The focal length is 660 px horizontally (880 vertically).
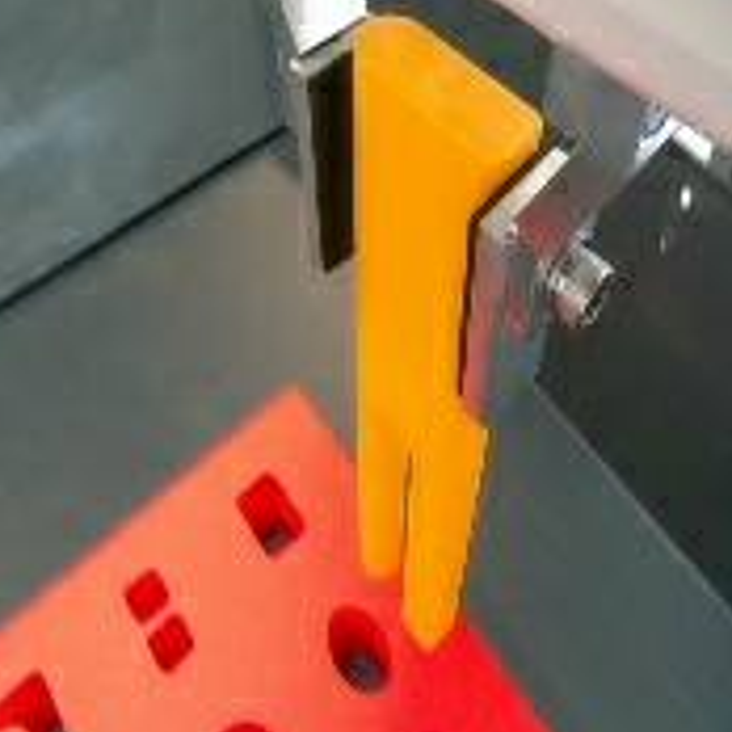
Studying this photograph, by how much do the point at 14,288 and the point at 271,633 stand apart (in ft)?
1.004

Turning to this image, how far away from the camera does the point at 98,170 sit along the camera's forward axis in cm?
51.7

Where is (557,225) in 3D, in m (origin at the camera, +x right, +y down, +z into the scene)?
(0.032, -0.017, 0.110)

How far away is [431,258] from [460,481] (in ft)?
0.171

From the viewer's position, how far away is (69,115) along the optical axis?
510 millimetres

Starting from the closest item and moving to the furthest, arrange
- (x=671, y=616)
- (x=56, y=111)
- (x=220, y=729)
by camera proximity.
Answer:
1. (x=220, y=729)
2. (x=671, y=616)
3. (x=56, y=111)

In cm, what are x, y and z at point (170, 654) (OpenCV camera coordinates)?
(-10.0, 11.1, 33.2)

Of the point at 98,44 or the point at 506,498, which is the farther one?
the point at 98,44

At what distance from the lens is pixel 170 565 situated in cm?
33.9

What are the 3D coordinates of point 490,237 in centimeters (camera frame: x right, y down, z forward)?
(2.1, -1.6, 11.3)

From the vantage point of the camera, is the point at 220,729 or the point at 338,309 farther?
the point at 338,309

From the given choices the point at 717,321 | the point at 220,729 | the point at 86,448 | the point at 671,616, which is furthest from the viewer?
the point at 86,448

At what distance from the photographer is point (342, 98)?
13.8 cm

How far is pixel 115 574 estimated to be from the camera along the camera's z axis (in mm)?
338

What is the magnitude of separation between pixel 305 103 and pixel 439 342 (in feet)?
0.151

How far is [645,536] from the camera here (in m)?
0.396

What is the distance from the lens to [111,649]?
0.319 meters

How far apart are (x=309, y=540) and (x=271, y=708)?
6.8cm

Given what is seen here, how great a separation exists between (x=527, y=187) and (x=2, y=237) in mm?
478

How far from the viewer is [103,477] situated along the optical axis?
0.424 metres

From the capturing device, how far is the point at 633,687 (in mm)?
353

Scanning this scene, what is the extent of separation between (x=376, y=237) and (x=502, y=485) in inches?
11.46

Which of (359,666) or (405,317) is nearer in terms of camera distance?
(405,317)
